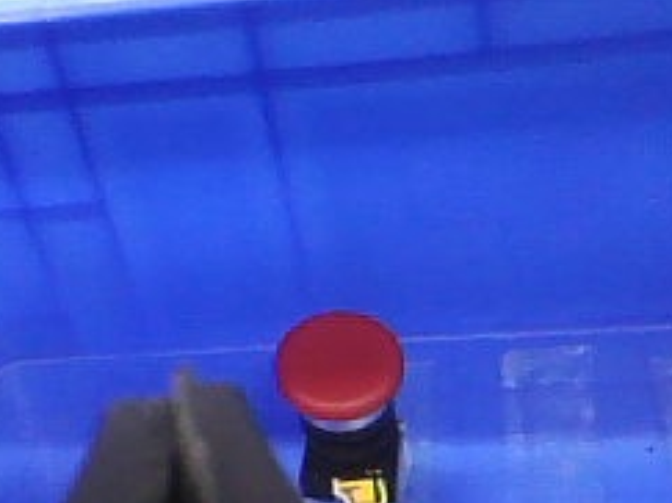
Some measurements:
the red button at [338, 360] width (real) (inches) ... 1.4
distance from camera to the red button at [338, 360] (inches) ... 15.9
